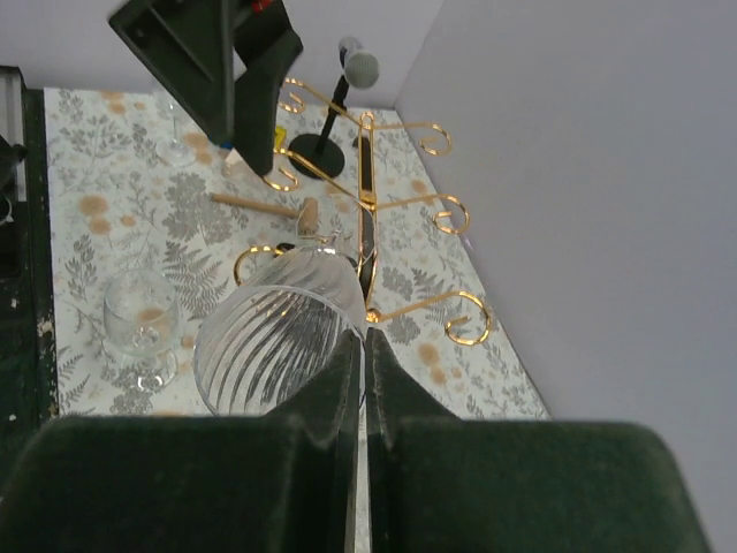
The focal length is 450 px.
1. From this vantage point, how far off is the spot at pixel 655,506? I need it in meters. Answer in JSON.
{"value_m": 0.030}
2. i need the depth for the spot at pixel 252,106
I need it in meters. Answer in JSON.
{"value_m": 0.362}
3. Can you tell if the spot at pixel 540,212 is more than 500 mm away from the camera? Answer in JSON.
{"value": true}
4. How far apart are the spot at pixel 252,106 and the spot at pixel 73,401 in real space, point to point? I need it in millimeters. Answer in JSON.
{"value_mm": 427}
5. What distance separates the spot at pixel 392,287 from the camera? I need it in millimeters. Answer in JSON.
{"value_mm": 805}
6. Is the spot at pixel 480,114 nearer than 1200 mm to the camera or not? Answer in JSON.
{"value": true}
